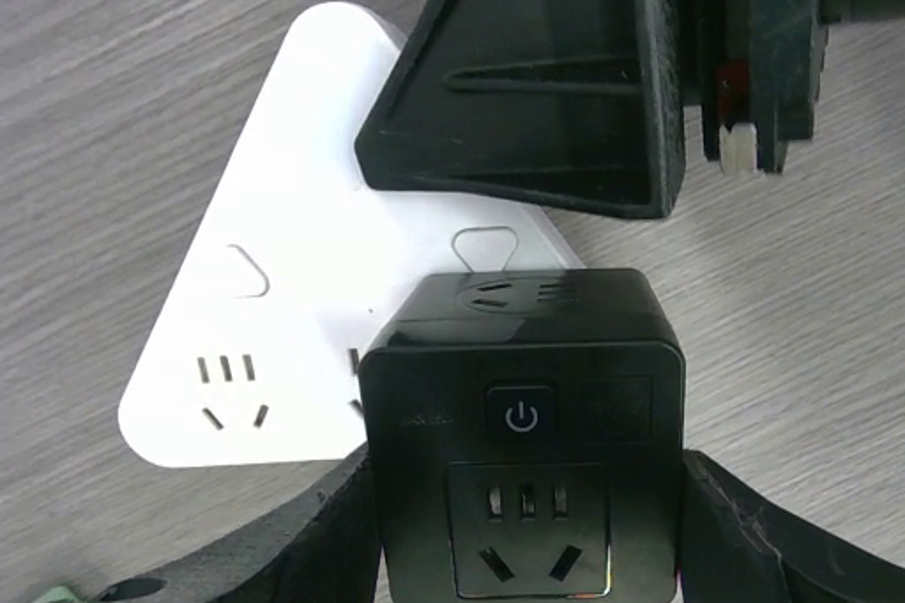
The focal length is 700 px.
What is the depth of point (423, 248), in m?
0.18
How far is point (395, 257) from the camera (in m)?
0.18
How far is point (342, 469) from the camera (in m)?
0.13
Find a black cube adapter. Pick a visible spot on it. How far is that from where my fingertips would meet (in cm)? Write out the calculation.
Where the fingertips would meet: pixel (537, 464), depth ~ 14.9 cm
Black cube adapter: pixel (522, 391), depth ~ 12.1 cm
Forward = object depth - fingertip depth = 12.1 - 14.9 = -2.8 cm
Right of the fingertips ~ -0.2 cm
Down from the fingertips ~ -1.6 cm
Distance = sqrt(forward**2 + right**2 + down**2) = sqrt((-2.8)**2 + (-0.2)**2 + (-1.6)**2) = 3.2 cm
